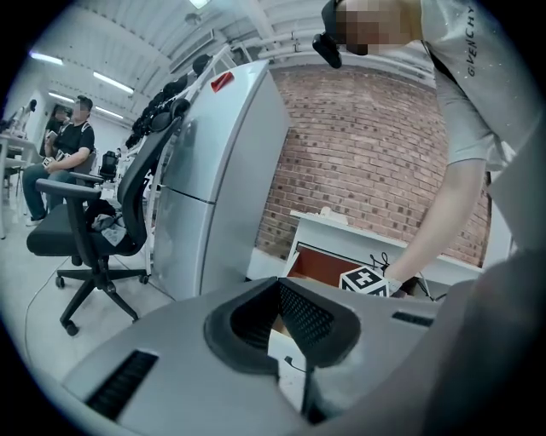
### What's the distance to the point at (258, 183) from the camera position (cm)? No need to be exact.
approx. 80 centimetres

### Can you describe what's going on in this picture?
A fisheye view shows an indoor workspace where a person in a light-colored shirt and a cap leans over, reaching down near a cube with a black-and-white pattern. A tall pale fridge-like unit stands beside a black office chair on wheels. Farther back on the left, other people are sitting under bright ceiling lights.

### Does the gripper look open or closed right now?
It looks open

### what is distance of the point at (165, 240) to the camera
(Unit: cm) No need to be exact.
approx. 61 centimetres

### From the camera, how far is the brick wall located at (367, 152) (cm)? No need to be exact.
approx. 77 centimetres

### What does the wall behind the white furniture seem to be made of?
Reddish-brown brick

